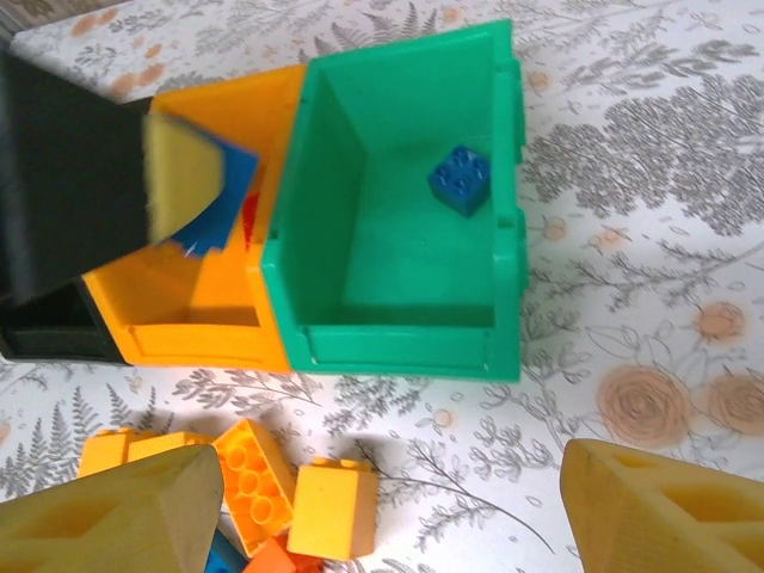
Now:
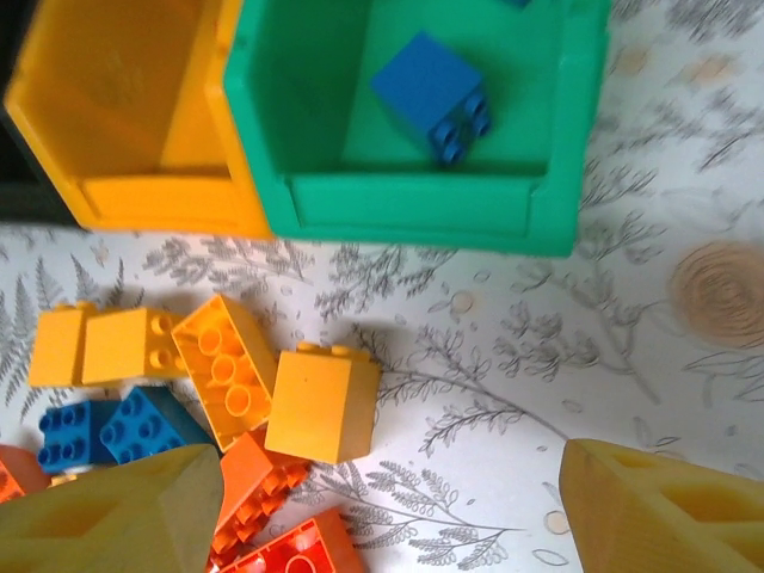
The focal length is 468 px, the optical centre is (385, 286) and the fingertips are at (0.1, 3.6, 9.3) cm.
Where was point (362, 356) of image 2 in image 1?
[365, 466]
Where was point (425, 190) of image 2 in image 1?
[408, 337]
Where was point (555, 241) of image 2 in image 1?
[506, 372]
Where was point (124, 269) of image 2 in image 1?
[156, 395]
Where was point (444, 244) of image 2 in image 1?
[424, 374]
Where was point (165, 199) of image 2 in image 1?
[203, 342]
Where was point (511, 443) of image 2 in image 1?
[489, 535]
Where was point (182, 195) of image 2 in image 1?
[217, 339]
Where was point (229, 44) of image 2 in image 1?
[265, 237]
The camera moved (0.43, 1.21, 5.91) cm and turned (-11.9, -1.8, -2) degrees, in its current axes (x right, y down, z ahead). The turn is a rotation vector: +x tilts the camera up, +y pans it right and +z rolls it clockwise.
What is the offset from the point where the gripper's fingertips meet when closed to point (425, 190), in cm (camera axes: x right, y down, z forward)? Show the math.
In image 1: (408, 337)
Lens distortion: small
With the camera's turn undone = (408, 337) rotated by (11.9, 1.8, 2) degrees = (423, 240)
Shift in y = 240 − 190 = 50 px
Pixels from centre = 240 − 286 = -46 px
Depth = (focal length × move down − pixels from centre × move ahead) / shift = (468 × 1.21 − (-46) × 5.91) / 50 = (566.28 − (-271.86)) / 50 = 838.14 / 50 = 16.8 cm
Right of the camera = (x − centre x) × depth / focal length = (425 − 385) × 16.8 / 468 = 1.4 cm
Down from the camera = (y − centre y) × depth / focal length = (190 − 286) × 16.8 / 468 = -3.4 cm
Offset = (right, down, depth) − fingertips = (1.4, -3.4, 16.8) − (0.1, 3.6, 9.3) = (1.3, -7.0, 7.5) cm
Would closing now pinch that exact spot? no
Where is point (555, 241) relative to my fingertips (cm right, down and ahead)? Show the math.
In image 1: (506, 372)
Lens distortion: small
With the camera's turn undone = (506, 372) rotated by (11.9, 1.8, 2) degrees = (518, 279)
Shift in y = 279 − 241 = 38 px
Pixels from centre = 279 − 286 = -7 px
Depth = (focal length × move down − pixels from centre × move ahead) / shift = (468 × 1.21 − (-7) × 5.91) / 38 = (566.28 − (-41.37)) / 38 = 607.65 / 38 = 16.0 cm
Right of the camera = (x − centre x) × depth / focal length = (555 − 385) × 16.0 / 468 = 5.8 cm
Down from the camera = (y − centre y) × depth / focal length = (241 − 286) × 16.0 / 468 = -1.5 cm
Offset = (right, down, depth) − fingertips = (5.8, -1.5, 16.0) − (0.1, 3.6, 9.3) = (5.7, -5.1, 6.7) cm
Would closing now pinch that exact spot? no
